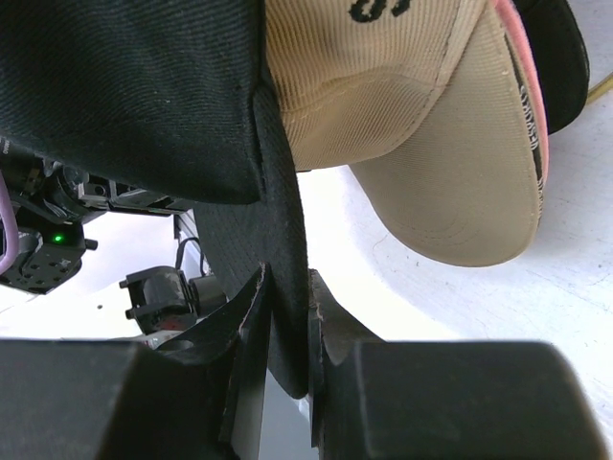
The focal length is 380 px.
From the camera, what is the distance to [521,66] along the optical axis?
3.83 inches

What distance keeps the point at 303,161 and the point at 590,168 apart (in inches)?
5.27

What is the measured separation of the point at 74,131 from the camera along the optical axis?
0.353ft

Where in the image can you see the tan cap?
(383, 77)

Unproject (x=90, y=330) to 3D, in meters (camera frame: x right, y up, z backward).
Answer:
(-0.276, -0.120, -0.473)

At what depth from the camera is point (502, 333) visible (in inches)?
8.55

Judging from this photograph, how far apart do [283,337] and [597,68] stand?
179 millimetres

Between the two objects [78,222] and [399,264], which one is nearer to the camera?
[399,264]

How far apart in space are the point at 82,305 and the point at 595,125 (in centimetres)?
54.3

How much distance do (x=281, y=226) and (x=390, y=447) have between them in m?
0.088

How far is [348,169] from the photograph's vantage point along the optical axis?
1.037ft

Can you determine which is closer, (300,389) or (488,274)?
(300,389)

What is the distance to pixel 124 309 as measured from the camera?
0.484 m

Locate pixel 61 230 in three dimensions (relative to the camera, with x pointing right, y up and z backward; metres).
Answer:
(-0.218, 0.005, -0.330)

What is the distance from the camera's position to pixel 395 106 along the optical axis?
12.9cm

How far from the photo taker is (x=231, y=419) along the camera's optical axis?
0.213 feet

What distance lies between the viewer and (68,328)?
0.472m

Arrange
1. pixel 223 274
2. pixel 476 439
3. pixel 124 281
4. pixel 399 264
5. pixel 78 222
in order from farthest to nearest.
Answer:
pixel 124 281, pixel 78 222, pixel 399 264, pixel 223 274, pixel 476 439
